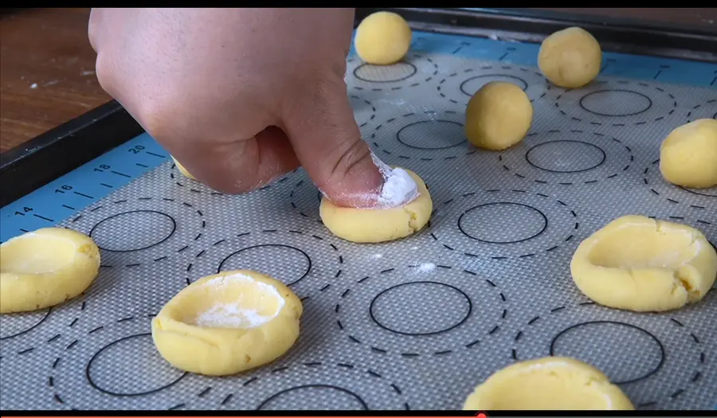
**What depth does the camera see the pale yellow dough near [547, 388] at in cm?**
37.0

**quick q: the point at [314, 97] farther from cam than the point at [452, 190]?**
no

**Find the depth of the point at [182, 345]. [cm]**
39.1

**What depth does the camera see the point at [566, 133] at in cm?**
53.0

**how far apart the pale yellow dough near [547, 388] and the point at [182, 345]
[cm]**
11.2

**Between the point at [452, 190] and the point at [566, 133], what's the distance in cm?**
6.9

